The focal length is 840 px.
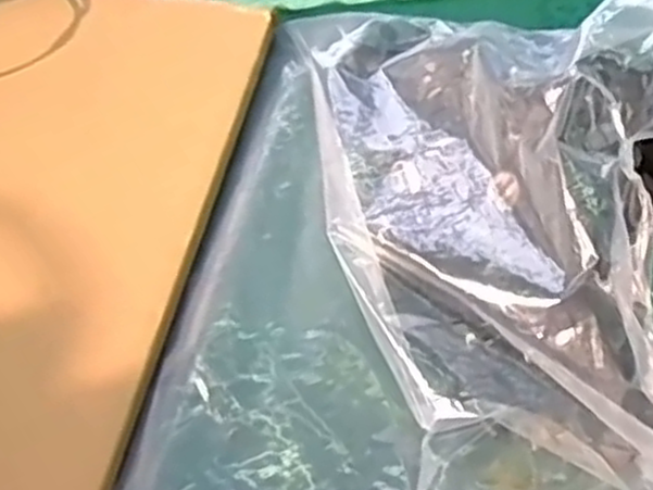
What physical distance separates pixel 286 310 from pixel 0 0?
238 mm

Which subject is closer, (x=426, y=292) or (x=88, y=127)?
(x=426, y=292)

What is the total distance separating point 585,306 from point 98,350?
0.206 metres

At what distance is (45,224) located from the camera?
0.412 metres

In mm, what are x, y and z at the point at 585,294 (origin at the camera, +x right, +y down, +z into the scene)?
(85, 16, 267)

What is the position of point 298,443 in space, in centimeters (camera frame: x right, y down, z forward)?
(-1.0, 7.8, 33.2)

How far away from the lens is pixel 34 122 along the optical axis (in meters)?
0.443

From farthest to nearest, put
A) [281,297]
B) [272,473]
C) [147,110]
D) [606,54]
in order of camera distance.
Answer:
[147,110]
[281,297]
[272,473]
[606,54]

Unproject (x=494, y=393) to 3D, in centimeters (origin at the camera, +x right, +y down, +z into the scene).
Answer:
(6.4, 5.7, 31.4)

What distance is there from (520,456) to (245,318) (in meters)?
0.129

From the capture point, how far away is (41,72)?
1.500ft

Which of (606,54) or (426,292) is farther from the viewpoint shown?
(426,292)

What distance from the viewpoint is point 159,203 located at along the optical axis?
40.6 cm

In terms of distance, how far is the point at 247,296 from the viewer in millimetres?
371

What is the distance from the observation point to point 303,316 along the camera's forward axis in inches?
14.34

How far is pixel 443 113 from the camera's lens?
385mm

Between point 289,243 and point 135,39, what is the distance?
14.5 centimetres

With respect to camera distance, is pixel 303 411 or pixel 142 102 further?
pixel 142 102

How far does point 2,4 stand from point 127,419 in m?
0.243

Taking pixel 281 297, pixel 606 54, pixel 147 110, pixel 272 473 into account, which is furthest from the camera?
pixel 147 110

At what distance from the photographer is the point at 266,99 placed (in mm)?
431

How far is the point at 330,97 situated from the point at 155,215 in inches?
3.72

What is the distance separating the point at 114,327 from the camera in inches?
14.81
